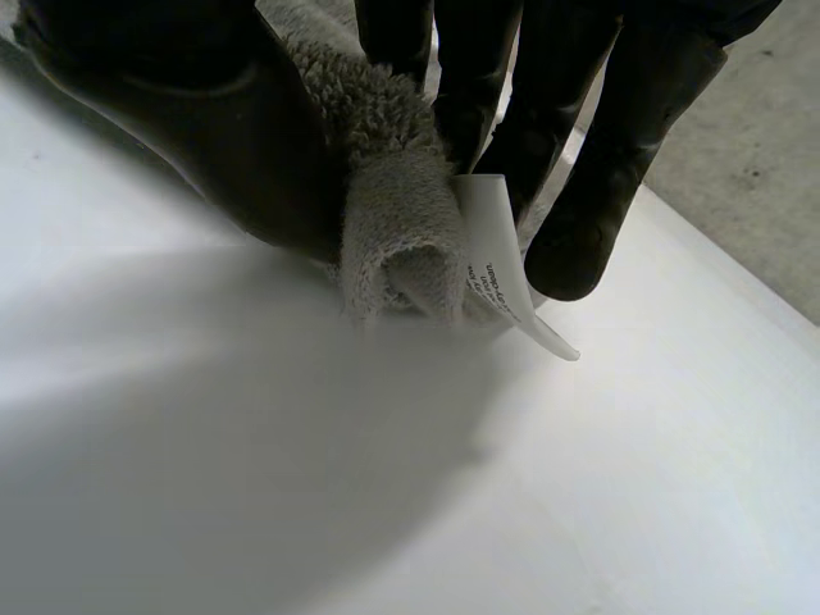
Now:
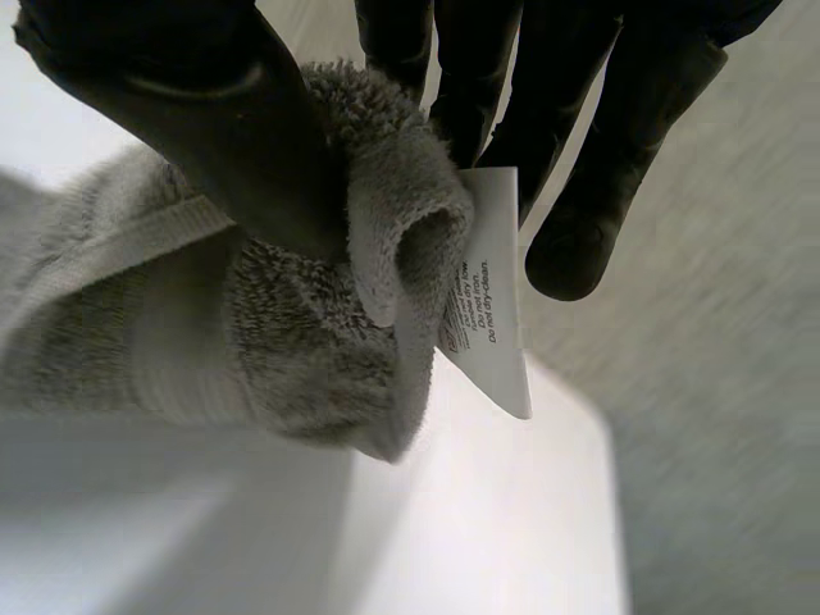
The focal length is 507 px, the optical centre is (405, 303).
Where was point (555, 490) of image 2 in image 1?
out of view
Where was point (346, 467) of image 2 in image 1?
out of view
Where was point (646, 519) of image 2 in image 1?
out of view
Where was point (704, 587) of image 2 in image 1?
out of view
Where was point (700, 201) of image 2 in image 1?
out of view
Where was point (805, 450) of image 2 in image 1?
out of view
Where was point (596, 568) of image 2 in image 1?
out of view
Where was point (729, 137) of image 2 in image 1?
out of view
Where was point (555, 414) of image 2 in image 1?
out of view
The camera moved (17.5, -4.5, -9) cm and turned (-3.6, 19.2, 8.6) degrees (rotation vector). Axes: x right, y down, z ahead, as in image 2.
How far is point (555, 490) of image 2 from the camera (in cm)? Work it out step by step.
In image 1: out of view, so can't triangulate
Depth: about 48.7 cm
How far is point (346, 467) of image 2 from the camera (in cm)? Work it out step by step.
In image 1: out of view, so can't triangulate
Depth: about 35.4 cm
